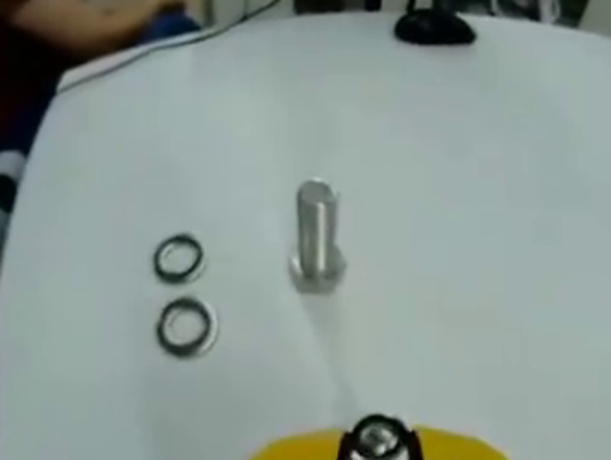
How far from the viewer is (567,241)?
24.0 centimetres

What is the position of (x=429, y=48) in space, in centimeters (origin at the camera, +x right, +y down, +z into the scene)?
(14.1, -22.2, 42.2)

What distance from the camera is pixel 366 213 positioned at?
0.840 feet

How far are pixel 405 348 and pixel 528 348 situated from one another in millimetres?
75

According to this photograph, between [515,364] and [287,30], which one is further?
[287,30]

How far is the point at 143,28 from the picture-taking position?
60.6 centimetres

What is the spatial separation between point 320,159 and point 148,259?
0.14 meters

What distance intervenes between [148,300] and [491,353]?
20.1 centimetres

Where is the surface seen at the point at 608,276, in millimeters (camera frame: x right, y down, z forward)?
(216, 30, 220)

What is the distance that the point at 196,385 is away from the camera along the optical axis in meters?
0.19

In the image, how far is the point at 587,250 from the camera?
0.769 feet

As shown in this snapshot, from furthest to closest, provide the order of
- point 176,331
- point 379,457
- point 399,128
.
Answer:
point 399,128 > point 176,331 > point 379,457

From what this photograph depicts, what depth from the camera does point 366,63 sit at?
388mm

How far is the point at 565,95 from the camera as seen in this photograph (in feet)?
1.24

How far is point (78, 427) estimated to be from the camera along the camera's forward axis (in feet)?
0.56

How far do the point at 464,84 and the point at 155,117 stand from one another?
30.8 cm

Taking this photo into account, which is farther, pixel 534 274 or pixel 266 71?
pixel 266 71

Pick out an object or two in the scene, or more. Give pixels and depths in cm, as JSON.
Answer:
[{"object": "large upright bolt", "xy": [318, 239], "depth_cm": 19.1}, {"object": "small washer", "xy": [381, 442], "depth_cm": 11.3}]
